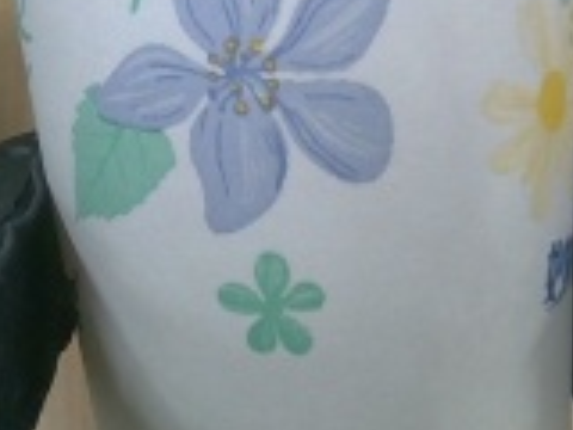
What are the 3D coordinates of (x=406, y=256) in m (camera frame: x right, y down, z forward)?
(0.010, 0.003, 0.069)

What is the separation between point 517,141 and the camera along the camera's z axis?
0.07m

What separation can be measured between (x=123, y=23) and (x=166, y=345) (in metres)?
0.03

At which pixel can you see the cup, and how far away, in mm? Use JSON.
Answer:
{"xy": [302, 105], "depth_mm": 65}

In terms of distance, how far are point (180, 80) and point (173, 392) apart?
30 mm

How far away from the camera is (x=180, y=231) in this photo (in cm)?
7.0

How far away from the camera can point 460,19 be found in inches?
2.54

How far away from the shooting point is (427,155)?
0.220 ft

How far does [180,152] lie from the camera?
0.220ft

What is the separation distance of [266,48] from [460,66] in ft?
0.05

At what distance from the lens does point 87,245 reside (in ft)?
0.25

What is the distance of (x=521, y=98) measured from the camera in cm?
6.9

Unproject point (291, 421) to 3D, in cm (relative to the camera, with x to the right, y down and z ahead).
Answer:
(0.0, 1.9, 7.3)

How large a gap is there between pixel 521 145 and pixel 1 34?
393 mm

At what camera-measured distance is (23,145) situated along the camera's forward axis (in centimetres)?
8.7
